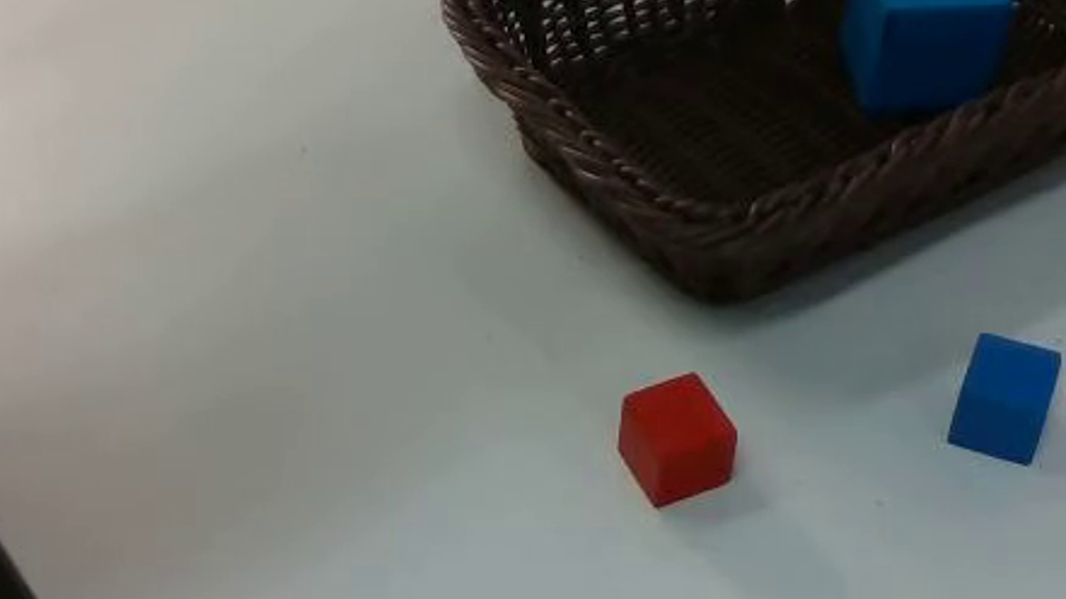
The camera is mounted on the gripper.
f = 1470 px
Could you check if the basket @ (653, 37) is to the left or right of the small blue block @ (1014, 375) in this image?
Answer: Left.
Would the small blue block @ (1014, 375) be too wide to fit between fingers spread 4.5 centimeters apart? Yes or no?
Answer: No.
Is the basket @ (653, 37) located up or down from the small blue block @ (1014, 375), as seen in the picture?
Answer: Up.
